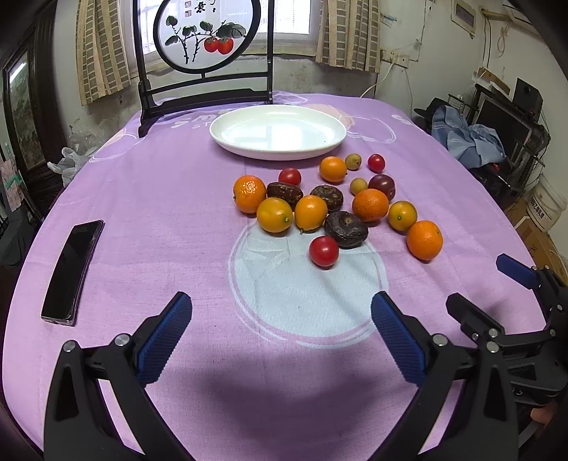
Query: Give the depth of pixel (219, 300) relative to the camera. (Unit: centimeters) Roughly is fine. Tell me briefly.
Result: Measured from the camera, pixel (219, 300) is 18cm away.
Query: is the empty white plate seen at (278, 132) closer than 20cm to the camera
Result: Nope.
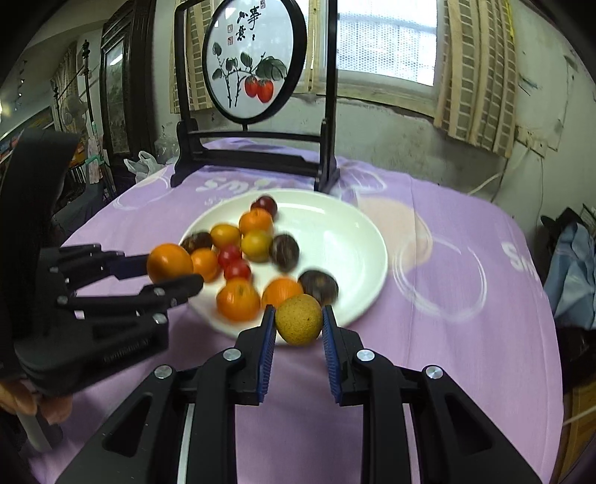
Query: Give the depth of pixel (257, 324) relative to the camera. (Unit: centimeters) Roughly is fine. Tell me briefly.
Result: Measured from the camera, pixel (257, 324) is 22cm away.
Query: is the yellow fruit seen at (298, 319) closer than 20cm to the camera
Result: Yep.
